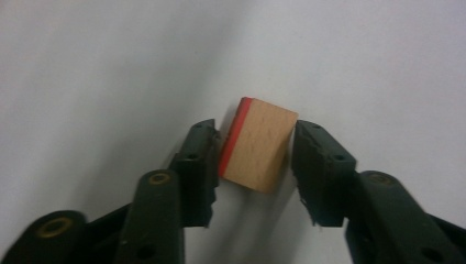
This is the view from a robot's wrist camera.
**In the real world, how wide is the small wooden block?
Options: 11 mm | 50 mm | 24 mm**
24 mm

**what depth is the small wooden block at
Options: 149 mm | 97 mm | 229 mm | 352 mm**
97 mm

**What is the length of the small wooden block at its widest or tallest, whichever is longer?
Options: 35 mm | 55 mm | 14 mm | 22 mm**
35 mm

